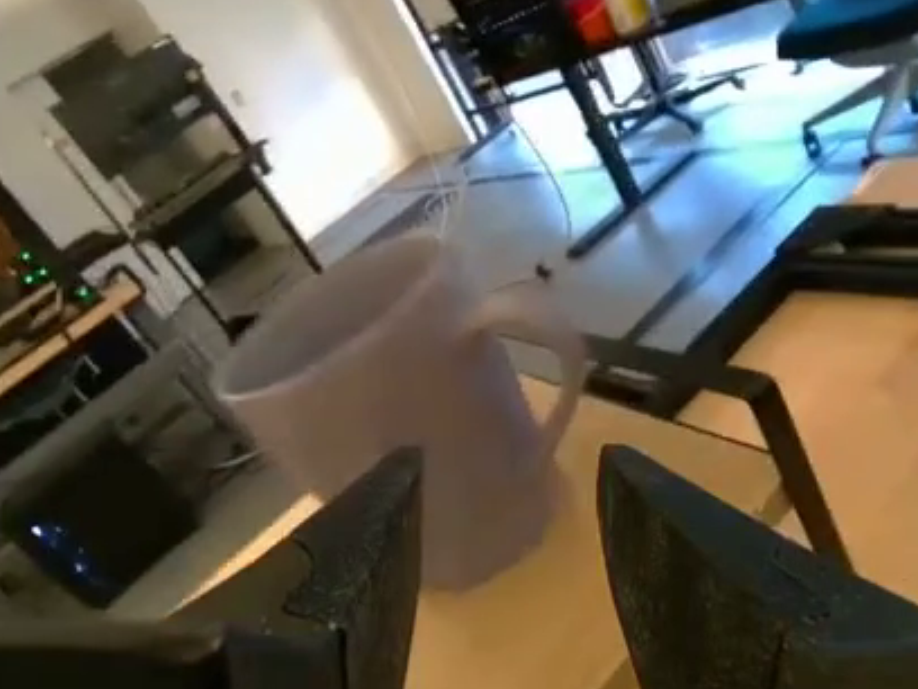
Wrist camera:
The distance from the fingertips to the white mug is 9 cm.
